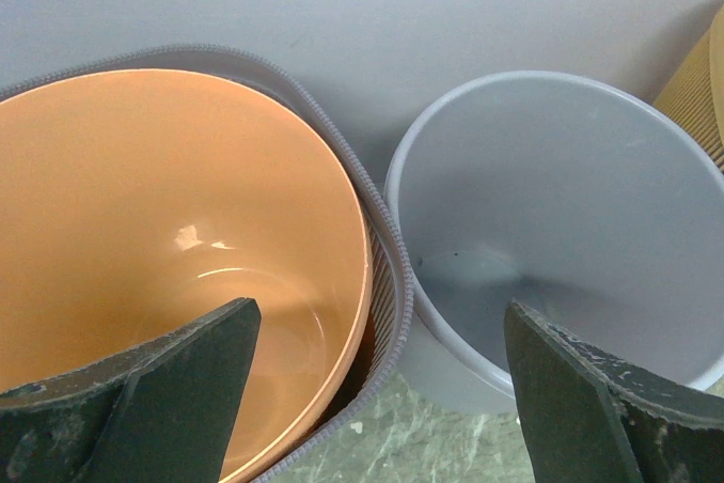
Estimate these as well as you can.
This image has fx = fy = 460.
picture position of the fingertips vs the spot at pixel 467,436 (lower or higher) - Higher.
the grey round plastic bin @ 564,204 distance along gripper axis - 23 cm.
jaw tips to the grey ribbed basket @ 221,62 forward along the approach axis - 18 cm.
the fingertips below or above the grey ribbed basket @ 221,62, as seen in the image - Below.
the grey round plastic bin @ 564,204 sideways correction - 16 cm right.
